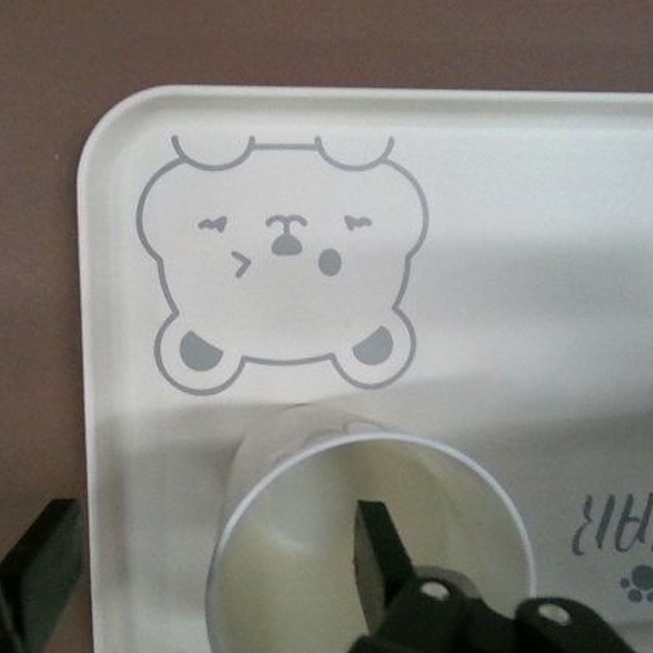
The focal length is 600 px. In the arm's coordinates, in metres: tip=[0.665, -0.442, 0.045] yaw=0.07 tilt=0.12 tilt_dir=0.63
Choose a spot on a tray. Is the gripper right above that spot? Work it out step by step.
Tray: pixel (618, 329)
Going straight down, the gripper lands at: (216, 543)
Gap right in the picture ≈ 0.156 m
Gap up in the picture ≈ 0.052 m
Picture right, in the arm's axes = (cos(yaw), sin(yaw)) = (cos(0.07), sin(0.07)) = (0.998, 0.070)
Picture up, in the arm's axes = (-sin(yaw), cos(yaw)) = (-0.070, 0.998)
Move = gap right × picture right + gap up × picture up = 0.156 × (0.998, 0.070) + 0.052 × (-0.070, 0.998) = (0.152, 0.063) m
Target = tip + move = (0.665, -0.442) + (0.152, 0.063) = (0.817, -0.379) m
Distance to move = √(0.152² + 0.063²) = 0.165 m
Lined up (within 0.02 m)? 0.165 ≥ 0.02, so no
